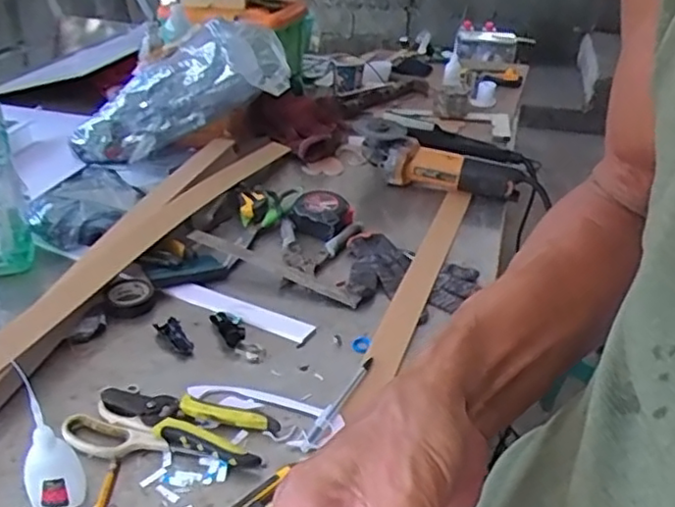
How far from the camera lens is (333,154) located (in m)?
1.216

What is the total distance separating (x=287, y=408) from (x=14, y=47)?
2.355 meters

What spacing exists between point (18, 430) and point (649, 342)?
560 millimetres

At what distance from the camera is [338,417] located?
2.030 feet

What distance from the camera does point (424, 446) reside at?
0.818ft

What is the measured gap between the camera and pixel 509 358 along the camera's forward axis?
0.324 metres

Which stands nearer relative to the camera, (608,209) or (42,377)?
(608,209)

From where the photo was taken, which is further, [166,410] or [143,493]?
[166,410]

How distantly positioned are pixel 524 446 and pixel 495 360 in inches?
2.98

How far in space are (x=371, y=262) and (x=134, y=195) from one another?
1.277 feet

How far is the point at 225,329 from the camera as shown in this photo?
717mm

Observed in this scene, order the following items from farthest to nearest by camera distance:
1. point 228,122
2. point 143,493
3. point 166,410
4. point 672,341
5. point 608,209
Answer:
point 228,122 → point 166,410 → point 143,493 → point 608,209 → point 672,341

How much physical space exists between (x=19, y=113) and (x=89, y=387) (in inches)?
33.60

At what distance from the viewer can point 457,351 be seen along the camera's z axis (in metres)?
0.303

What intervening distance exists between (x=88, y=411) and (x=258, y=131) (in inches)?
31.49

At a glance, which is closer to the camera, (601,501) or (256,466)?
(601,501)

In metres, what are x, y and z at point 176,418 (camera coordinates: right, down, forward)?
(-0.151, 0.154, 0.595)

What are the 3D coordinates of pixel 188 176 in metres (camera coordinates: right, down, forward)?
(-0.229, -0.119, 0.986)

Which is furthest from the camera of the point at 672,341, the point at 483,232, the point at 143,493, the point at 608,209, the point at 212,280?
the point at 483,232

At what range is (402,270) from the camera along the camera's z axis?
0.864m

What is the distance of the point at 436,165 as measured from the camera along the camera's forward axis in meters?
1.084

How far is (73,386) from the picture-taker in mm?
651

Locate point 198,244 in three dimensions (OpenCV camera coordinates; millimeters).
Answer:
(-188, -12, 865)
